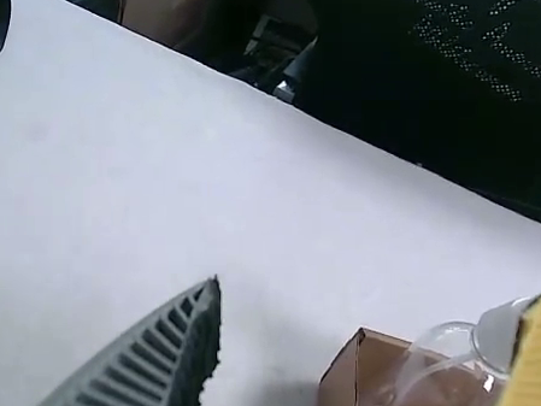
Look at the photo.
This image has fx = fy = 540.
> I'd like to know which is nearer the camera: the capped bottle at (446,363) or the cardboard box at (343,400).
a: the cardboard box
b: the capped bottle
b
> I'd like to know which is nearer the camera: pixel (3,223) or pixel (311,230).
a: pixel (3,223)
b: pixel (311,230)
a
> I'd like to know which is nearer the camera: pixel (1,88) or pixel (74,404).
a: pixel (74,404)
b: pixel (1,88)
a
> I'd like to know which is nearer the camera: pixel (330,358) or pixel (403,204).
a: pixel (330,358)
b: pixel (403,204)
a
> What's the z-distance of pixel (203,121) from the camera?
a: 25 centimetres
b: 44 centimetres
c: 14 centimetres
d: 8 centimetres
b
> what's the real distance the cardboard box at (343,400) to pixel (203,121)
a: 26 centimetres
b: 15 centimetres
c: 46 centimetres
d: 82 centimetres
a
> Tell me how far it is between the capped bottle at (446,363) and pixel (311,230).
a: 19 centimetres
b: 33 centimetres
a
